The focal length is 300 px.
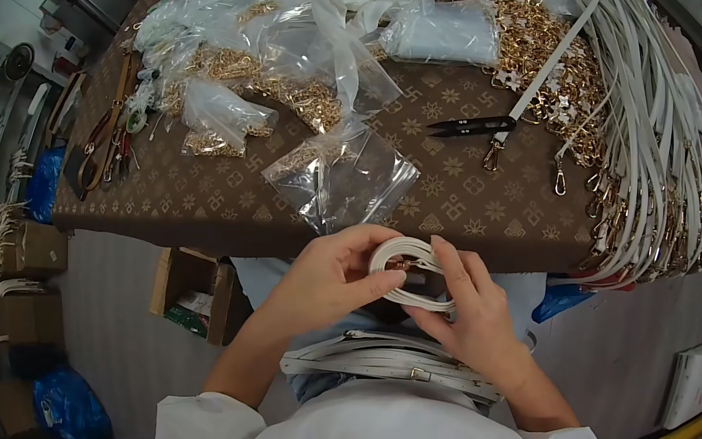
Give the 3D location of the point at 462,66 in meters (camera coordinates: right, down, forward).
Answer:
(0.142, -0.200, 0.326)

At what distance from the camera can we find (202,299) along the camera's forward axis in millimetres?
1033

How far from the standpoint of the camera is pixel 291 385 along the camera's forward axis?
0.468 m

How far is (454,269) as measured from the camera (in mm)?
229

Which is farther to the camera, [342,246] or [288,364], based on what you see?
[288,364]

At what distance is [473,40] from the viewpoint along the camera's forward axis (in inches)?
11.86

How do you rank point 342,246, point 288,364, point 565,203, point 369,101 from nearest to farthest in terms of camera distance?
point 342,246 → point 565,203 → point 369,101 → point 288,364

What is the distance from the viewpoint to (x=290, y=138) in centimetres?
35.0

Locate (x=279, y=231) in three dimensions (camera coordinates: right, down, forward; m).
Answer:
(-0.082, 0.013, 0.332)

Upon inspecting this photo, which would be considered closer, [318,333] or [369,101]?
[369,101]

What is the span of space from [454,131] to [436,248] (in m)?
0.152

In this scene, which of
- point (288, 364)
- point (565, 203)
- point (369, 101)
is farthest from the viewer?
point (288, 364)

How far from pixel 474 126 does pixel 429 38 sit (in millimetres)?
136

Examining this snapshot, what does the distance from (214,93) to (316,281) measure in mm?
300

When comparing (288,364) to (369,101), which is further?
(288,364)

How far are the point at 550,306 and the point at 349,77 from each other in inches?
40.30

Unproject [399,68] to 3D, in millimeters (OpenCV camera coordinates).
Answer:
(61, -194, 341)

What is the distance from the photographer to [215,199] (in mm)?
349

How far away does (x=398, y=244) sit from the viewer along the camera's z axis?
249 mm

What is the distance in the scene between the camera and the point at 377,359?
0.376m

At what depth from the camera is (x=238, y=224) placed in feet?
1.117

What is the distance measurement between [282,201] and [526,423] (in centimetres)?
38.3

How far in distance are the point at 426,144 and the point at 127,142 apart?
50.0 centimetres
